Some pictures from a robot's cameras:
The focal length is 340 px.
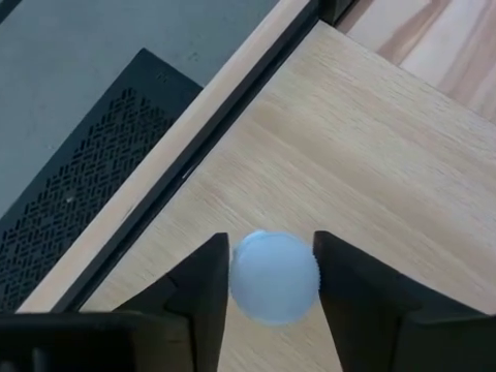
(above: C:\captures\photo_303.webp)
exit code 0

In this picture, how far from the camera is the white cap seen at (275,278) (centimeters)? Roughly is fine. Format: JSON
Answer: {"estimate_cm": 9}
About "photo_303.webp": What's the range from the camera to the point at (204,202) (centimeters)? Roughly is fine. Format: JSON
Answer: {"estimate_cm": 17}
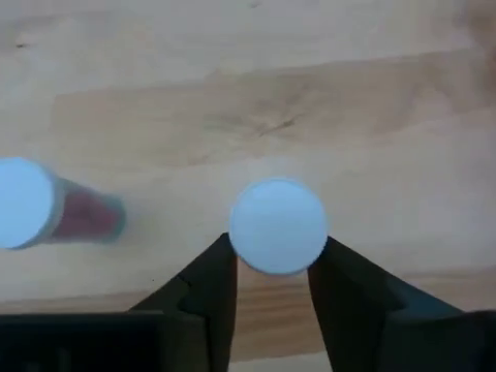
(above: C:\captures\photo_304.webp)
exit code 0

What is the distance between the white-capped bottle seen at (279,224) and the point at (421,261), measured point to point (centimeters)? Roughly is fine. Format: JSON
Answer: {"estimate_cm": 10}
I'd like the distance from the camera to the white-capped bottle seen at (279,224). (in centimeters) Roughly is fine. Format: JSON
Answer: {"estimate_cm": 9}
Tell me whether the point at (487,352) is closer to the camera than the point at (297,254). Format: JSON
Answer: {"estimate": true}
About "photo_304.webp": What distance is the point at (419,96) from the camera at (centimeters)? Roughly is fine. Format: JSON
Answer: {"estimate_cm": 16}
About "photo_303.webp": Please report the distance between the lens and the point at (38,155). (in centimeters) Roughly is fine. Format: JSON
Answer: {"estimate_cm": 119}
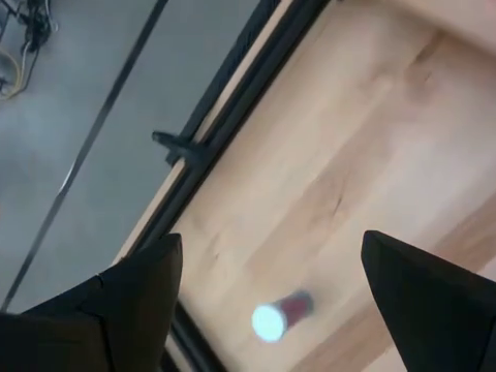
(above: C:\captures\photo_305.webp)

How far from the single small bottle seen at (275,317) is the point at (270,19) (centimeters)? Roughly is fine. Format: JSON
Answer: {"estimate_cm": 26}
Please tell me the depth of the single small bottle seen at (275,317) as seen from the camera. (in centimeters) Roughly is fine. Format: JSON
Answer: {"estimate_cm": 24}
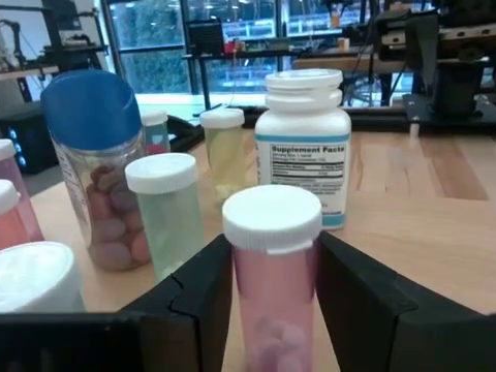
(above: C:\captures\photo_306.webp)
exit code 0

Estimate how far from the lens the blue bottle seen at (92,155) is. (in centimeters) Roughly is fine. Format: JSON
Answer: {"estimate_cm": 14}
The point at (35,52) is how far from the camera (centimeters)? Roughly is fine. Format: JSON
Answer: {"estimate_cm": 309}
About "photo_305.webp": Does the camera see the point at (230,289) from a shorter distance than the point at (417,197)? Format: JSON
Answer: {"estimate": false}
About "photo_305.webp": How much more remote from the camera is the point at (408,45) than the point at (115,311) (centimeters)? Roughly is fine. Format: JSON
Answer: {"estimate_cm": 20}
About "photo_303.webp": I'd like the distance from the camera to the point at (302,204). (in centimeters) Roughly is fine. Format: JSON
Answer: {"estimate_cm": 16}
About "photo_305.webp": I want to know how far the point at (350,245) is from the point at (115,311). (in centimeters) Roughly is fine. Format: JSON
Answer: {"estimate_cm": 24}
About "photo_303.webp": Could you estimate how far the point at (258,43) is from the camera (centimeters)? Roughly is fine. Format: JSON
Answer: {"estimate_cm": 22}
